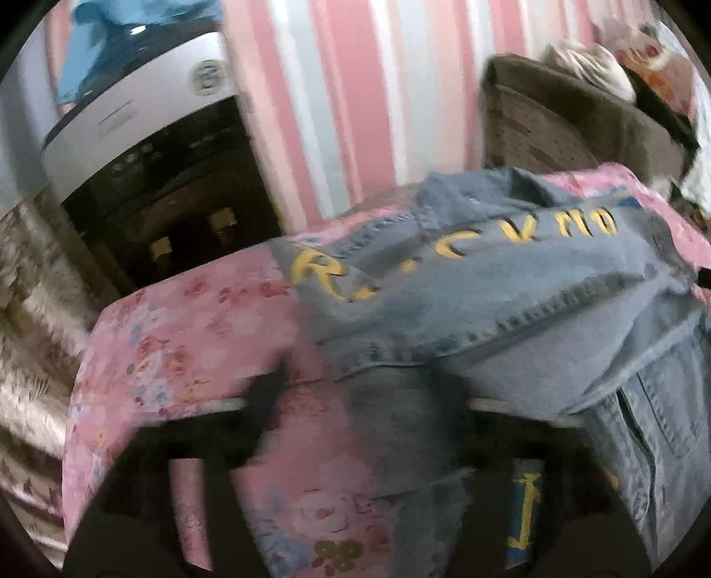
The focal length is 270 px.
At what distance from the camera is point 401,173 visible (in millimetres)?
750

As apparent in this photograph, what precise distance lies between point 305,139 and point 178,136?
401 millimetres

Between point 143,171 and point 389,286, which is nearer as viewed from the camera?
point 389,286

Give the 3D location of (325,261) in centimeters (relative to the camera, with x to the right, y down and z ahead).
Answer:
(-1.9, -1.5, 17.2)

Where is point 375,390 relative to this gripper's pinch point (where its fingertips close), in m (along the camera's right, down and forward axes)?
(0.009, 0.011, -0.018)

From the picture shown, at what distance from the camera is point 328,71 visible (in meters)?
0.504

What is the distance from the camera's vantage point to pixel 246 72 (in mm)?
451

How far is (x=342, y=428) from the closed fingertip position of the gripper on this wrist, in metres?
0.054

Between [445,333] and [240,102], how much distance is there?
0.352m

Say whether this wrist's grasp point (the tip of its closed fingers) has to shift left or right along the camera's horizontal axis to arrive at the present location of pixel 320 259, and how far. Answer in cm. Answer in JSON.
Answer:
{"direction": "left", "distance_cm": 2.1}

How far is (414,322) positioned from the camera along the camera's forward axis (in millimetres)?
125

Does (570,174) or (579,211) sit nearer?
(579,211)

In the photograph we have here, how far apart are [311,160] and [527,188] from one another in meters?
0.549

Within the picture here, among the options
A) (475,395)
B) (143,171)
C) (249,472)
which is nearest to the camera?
(475,395)

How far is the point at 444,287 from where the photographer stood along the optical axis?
130 millimetres

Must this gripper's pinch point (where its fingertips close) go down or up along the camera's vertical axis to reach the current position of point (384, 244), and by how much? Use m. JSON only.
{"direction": "up", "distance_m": 0.069}

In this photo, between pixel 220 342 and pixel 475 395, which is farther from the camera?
pixel 220 342

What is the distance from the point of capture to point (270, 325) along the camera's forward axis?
0.702 ft

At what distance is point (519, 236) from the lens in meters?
0.169

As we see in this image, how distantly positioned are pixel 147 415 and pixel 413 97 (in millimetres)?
812

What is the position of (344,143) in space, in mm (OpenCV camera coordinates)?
(-28, -368, 647)

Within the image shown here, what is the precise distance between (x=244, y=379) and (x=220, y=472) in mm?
136

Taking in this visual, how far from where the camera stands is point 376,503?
4.43 inches

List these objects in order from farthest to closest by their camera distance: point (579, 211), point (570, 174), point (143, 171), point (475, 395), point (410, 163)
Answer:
point (410, 163)
point (570, 174)
point (143, 171)
point (579, 211)
point (475, 395)

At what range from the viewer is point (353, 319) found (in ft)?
0.437

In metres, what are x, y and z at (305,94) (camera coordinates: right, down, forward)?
(-0.118, -0.453, 0.532)

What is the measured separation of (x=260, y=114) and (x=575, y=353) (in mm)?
703
